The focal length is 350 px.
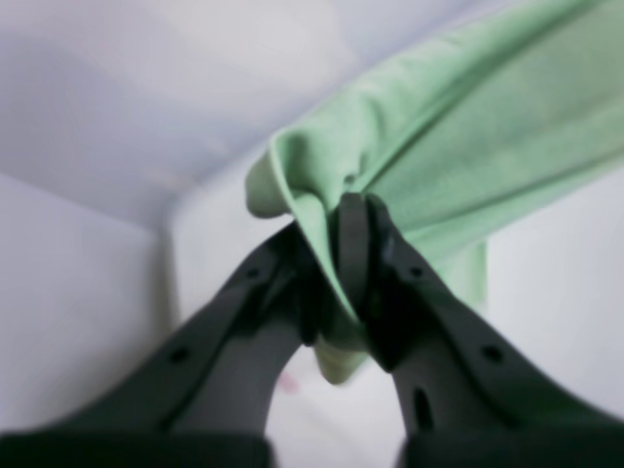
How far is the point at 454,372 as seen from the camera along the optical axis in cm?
6.0

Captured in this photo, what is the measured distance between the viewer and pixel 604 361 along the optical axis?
10.85 inches

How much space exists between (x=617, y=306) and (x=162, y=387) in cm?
37.1

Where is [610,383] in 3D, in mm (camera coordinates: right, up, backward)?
(246, -123, -268)

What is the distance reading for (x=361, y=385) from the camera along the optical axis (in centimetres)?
34.9

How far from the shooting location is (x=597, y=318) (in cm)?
28.9

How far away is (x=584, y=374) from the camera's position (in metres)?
0.279

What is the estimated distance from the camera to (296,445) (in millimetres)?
363

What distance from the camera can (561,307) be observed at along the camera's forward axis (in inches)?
12.08

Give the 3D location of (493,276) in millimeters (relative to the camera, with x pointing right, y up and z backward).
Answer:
(188, -44, -350)

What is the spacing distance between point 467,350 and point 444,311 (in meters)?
0.012

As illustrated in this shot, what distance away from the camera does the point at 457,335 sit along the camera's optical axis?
6.3cm

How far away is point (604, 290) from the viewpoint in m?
0.294

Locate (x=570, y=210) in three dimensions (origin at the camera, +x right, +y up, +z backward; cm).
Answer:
(25.7, 2.3, -33.1)
